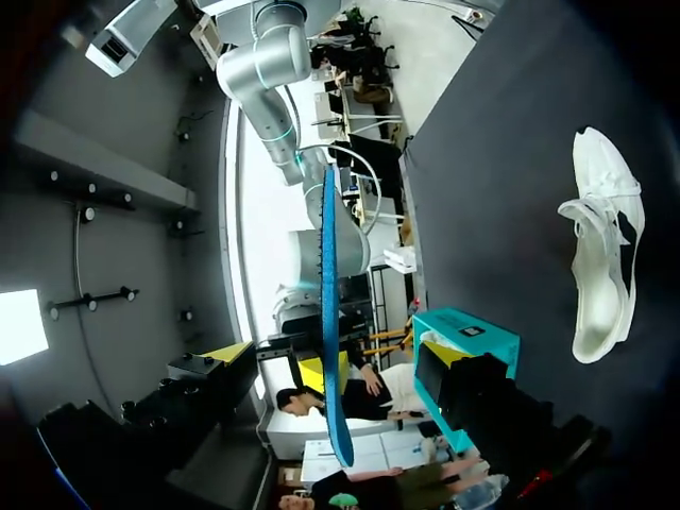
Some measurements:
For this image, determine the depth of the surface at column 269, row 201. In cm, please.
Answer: It's about 316.0 cm away.
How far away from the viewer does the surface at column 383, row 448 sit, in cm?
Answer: It's about 216.2 cm away.
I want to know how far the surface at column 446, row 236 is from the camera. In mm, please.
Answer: I'd say 669 mm.
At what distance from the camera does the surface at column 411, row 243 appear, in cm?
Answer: 267.6 cm.
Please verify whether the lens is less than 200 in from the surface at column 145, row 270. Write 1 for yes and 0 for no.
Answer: 1
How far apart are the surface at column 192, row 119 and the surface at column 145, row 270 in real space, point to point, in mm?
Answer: About 2670 mm.
